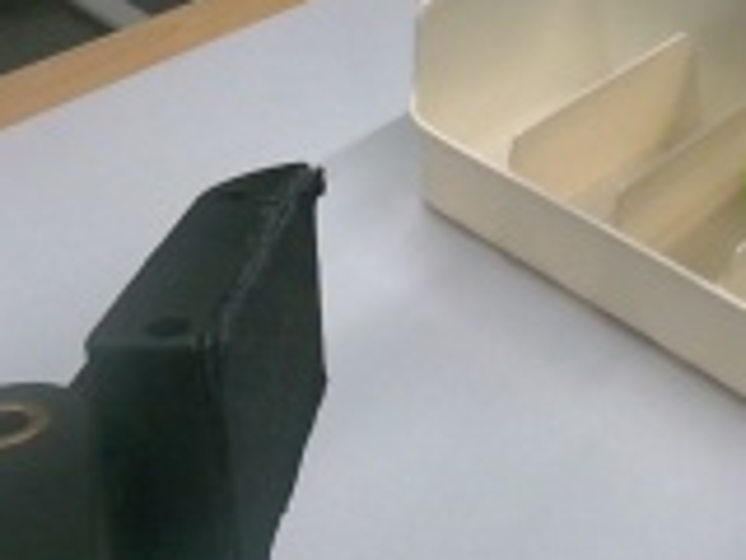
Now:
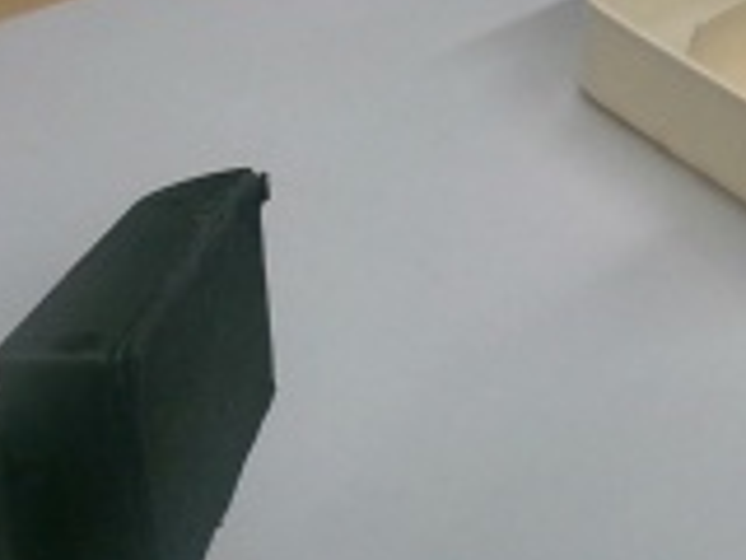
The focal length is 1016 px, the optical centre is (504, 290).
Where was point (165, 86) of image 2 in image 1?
[22, 239]
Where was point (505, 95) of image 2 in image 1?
[354, 213]
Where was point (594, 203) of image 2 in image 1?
[438, 312]
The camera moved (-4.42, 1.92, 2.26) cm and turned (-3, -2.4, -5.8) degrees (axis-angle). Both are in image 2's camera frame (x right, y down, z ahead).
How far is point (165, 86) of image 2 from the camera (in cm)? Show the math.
Match in image 1: (22, 239)
Lens distortion: small
Corrected for the turn = (22, 239) rotated by (3, 2.4, 5.8) degrees = (81, 141)
Disparity in x = 81 - 165 = -84 px
Pixels from centre = 81 - 504 = -423 px
Depth = (focal length * move right - pixels from centre * move ahead) / disparity = (1016 * (-4.42) - (-423) * 2.26) / (-84) = (-4490.72 - (-955.98)) / (-84) = -3534.74 / (-84) = 42.1 cm
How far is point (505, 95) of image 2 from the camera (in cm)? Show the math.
Match in image 1: (354, 213)
Lens distortion: small
Corrected for the turn = (354, 213) rotated by (3, 2.4, 5.8) degrees = (408, 147)
Disparity in x = 408 - 505 = -97 px
Pixels from centre = 408 - 504 = -96 px
Depth = (focal length * move right - pixels from centre * move ahead) / disparity = (1016 * (-4.42) - (-96) * 2.26) / (-97) = (-4490.72 - (-216.96)) / (-97) = -4273.76 / (-97) = 44.1 cm
